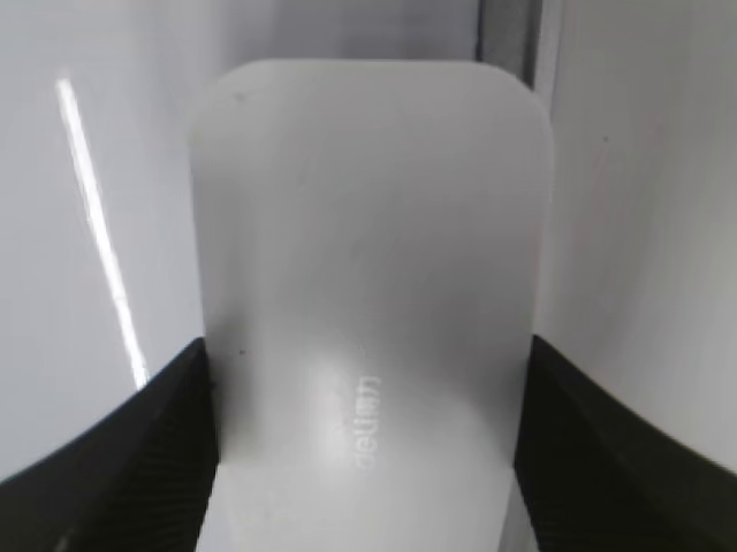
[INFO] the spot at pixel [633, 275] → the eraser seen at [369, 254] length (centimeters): 9.5
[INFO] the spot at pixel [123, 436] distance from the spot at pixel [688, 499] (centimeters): 7.3
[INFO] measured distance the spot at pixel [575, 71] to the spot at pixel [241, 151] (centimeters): 9.0
